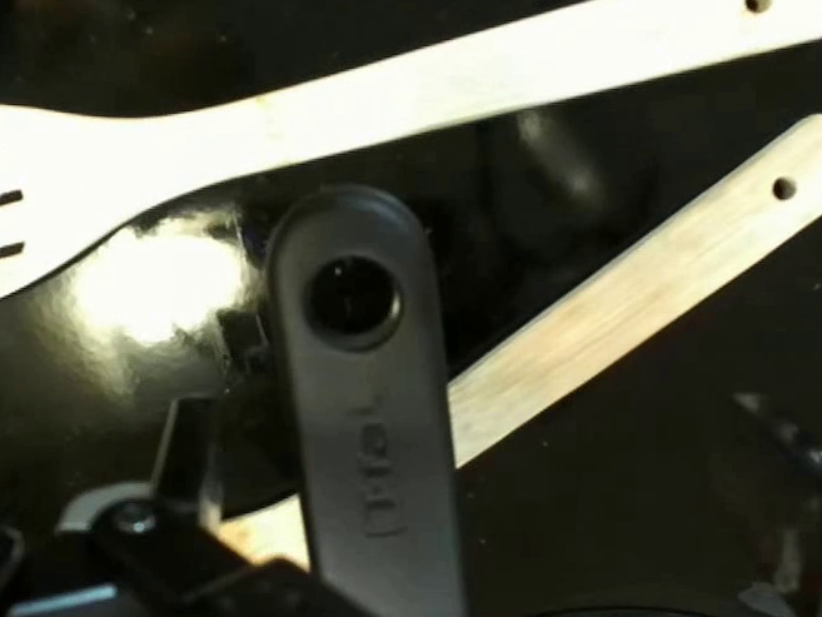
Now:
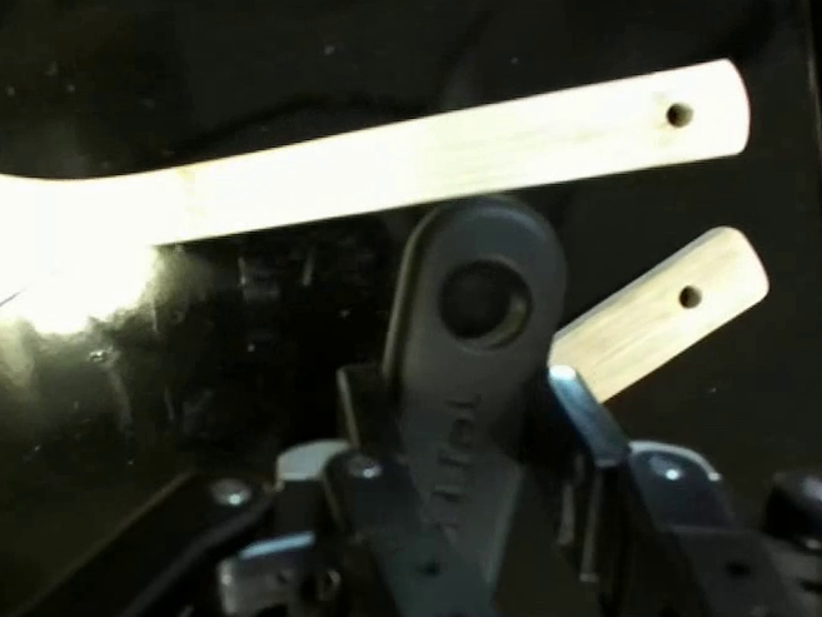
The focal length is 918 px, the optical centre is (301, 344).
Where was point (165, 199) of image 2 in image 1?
[245, 128]
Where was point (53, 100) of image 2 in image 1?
[133, 44]
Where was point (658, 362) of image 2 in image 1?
[755, 257]
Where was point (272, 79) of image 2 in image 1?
[341, 5]
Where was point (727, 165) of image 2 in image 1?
[815, 50]
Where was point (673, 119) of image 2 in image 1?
[752, 6]
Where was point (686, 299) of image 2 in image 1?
[780, 191]
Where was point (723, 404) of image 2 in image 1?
out of view
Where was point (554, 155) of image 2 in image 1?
[630, 53]
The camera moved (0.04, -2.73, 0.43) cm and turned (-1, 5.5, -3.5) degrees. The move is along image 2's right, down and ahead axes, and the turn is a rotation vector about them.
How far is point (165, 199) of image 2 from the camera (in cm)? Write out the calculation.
Match in image 1: (245, 128)
Lens distortion: small
With the camera's turn undone = (245, 128) rotated by (1, -5.5, 3.5) degrees = (169, 103)
Shift in y = 103 - 199 = -96 px
Pixels from centre = 103 - 344 = -241 px
Depth = (focal length · move down - pixels from centre · move ahead) / shift = (918 · (-2.73) - (-241) · 0.43) / (-96) = (-2506.14 - (-103.63)) / (-96) = -2402.51 / (-96) = 25.0 cm
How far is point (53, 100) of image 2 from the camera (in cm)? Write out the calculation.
Match in image 1: (133, 44)
Lens distortion: small
With the camera's turn undone = (133, 44) rotated by (1, -5.5, 3.5) degrees = (59, 7)
Shift in y = 7 - 100 = -93 px
Pixels from centre = 7 - 344 = -337 px
Depth = (focal length · move down - pixels from centre · move ahead) / shift = (918 · (-2.73) - (-337) · 0.43) / (-93) = (-2506.14 - (-144.91)) / (-93) = -2361.23 / (-93) = 25.4 cm
